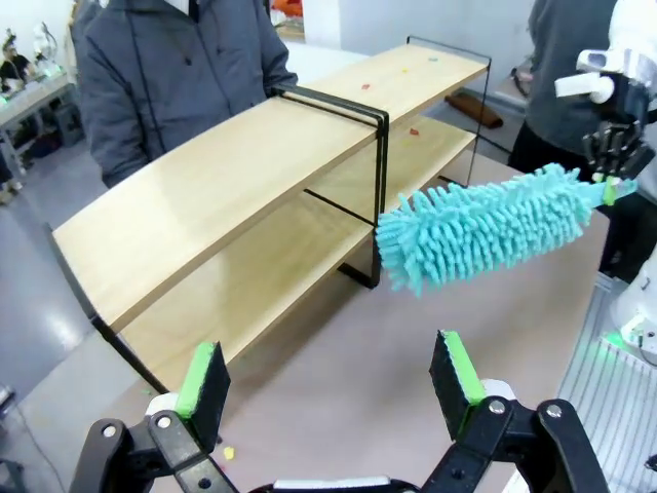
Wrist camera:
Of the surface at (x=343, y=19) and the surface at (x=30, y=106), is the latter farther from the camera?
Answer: yes
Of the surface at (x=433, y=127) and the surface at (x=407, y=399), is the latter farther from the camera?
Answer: no
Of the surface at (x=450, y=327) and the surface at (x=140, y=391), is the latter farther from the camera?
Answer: no
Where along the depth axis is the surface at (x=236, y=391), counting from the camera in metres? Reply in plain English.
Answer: 0.580m, roughly.
